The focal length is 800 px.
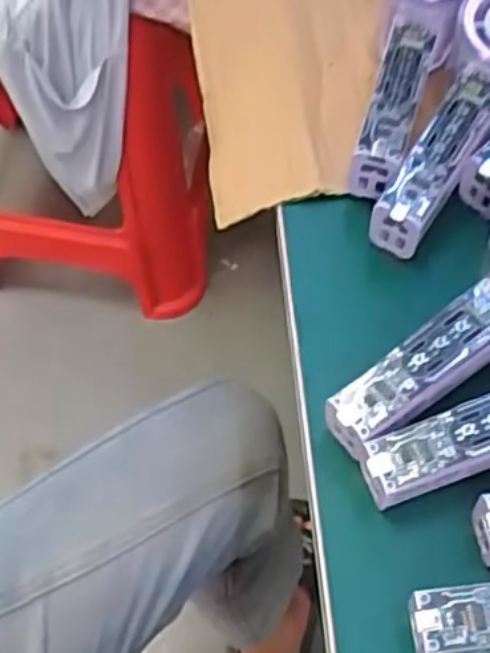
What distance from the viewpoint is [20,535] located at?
526mm

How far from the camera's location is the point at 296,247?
0.456 m

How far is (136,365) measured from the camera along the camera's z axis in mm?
1335

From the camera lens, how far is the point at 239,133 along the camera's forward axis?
1.534 feet

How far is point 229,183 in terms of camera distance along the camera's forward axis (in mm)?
452

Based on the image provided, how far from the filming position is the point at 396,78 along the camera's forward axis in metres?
0.443

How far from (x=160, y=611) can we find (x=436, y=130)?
14.22 inches

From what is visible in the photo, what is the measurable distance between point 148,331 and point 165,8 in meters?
0.542

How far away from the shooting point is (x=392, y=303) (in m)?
0.459

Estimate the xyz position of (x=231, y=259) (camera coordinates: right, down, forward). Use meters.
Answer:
(-0.022, -0.103, 1.334)

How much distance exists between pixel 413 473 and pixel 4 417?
114.3 cm

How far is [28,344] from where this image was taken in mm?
1360

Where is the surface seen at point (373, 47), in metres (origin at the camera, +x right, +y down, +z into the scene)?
(0.074, -0.156, 0.493)

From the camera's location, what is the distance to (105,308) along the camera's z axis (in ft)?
4.404

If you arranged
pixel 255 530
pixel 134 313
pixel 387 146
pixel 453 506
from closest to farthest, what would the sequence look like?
pixel 453 506, pixel 387 146, pixel 255 530, pixel 134 313

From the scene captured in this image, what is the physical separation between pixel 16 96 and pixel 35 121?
35mm

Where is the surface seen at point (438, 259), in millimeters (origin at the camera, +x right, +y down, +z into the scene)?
(106, -35, 452)

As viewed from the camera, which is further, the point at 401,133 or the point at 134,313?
the point at 134,313

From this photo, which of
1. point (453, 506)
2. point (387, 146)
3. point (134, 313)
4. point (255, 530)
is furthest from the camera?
point (134, 313)

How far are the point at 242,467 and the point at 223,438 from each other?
2.6cm

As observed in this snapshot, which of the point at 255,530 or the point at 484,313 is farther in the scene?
the point at 255,530

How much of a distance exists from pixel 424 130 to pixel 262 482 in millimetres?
289

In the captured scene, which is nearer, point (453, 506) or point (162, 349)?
point (453, 506)
